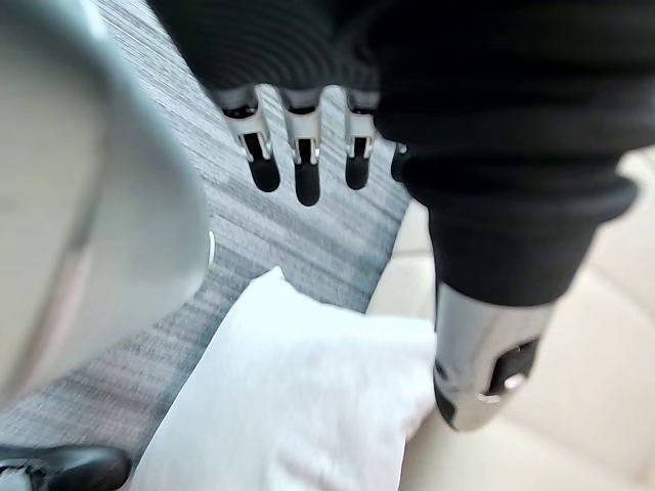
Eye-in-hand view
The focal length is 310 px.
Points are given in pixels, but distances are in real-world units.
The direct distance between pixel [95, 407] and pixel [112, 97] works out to 52.9 cm.
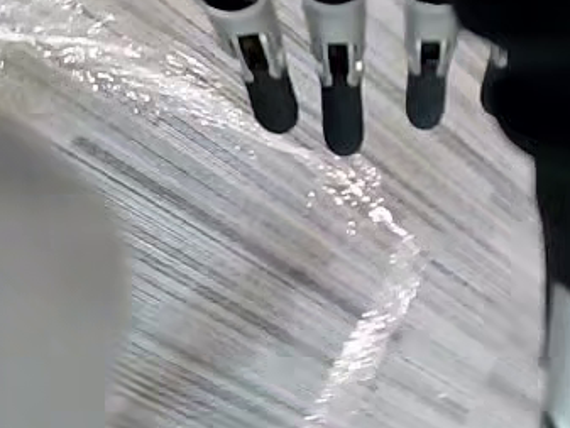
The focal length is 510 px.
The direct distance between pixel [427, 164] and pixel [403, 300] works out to 18.8 cm.
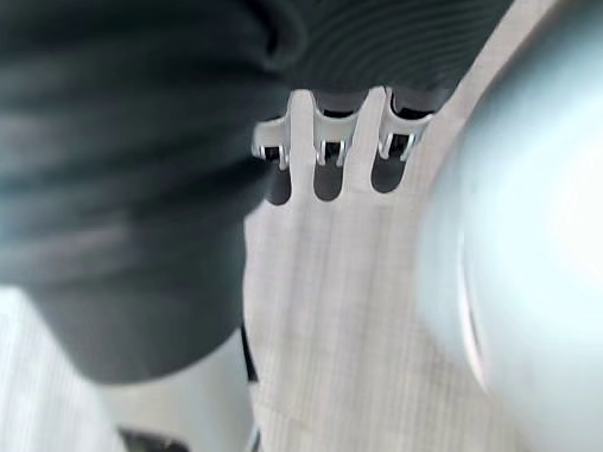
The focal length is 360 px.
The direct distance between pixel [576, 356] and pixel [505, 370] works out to 2.0 cm.
